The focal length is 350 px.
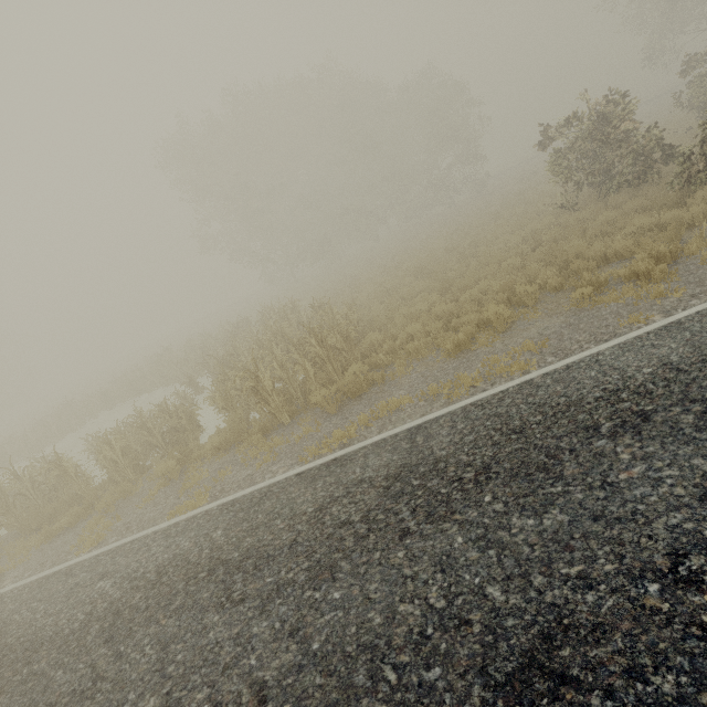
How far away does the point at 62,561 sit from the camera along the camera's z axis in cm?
757

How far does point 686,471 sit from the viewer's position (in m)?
3.22

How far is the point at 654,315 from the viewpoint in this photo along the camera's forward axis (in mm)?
5891

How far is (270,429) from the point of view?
8812mm

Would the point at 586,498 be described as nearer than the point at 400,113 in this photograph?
Yes

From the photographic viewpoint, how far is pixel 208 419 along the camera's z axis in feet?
46.3

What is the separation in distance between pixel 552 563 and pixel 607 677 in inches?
31.4

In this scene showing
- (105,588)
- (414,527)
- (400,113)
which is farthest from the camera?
(400,113)

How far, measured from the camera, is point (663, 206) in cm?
977

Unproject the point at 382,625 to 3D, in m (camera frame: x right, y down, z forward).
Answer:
(0.27, 2.47, 3.21)

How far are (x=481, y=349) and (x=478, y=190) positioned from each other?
30862 mm

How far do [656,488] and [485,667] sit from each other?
2160mm

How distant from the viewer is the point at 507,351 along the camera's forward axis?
22.4 feet

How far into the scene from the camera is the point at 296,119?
31.9 meters

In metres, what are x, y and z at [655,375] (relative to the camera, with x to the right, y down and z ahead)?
(3.81, 0.27, 4.46)

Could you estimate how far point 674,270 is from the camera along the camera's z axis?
272 inches

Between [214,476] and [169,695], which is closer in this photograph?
[169,695]

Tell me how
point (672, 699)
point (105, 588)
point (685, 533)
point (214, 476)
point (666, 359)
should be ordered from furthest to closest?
point (214, 476) > point (105, 588) > point (666, 359) > point (685, 533) > point (672, 699)

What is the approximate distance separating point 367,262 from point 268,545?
25640 mm

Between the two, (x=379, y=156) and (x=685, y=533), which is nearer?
(x=685, y=533)

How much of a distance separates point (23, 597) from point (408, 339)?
9788 mm
